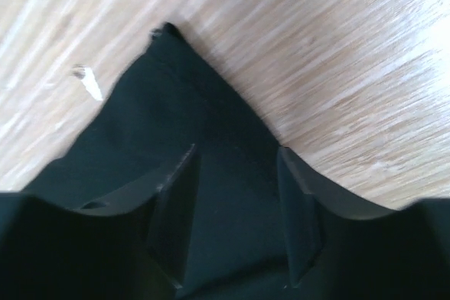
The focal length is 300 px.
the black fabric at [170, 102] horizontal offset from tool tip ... 1.4 inches to the left.
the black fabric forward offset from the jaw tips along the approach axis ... 1.1 inches.
